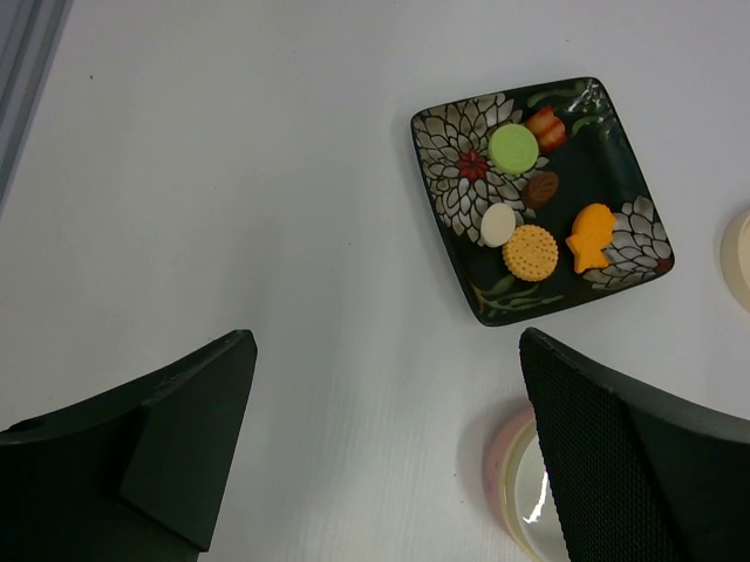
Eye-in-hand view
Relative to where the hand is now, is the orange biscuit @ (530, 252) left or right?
Looks like right.
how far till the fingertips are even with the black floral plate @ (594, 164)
264 mm forward.
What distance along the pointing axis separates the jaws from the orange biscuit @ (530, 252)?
180 mm along the approach axis.
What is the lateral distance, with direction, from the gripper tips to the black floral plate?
Maybe 188 mm to the right.
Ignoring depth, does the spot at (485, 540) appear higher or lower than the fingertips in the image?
In the image, the spot at (485, 540) appears lower than the fingertips.
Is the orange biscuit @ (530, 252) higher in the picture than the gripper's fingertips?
Yes.
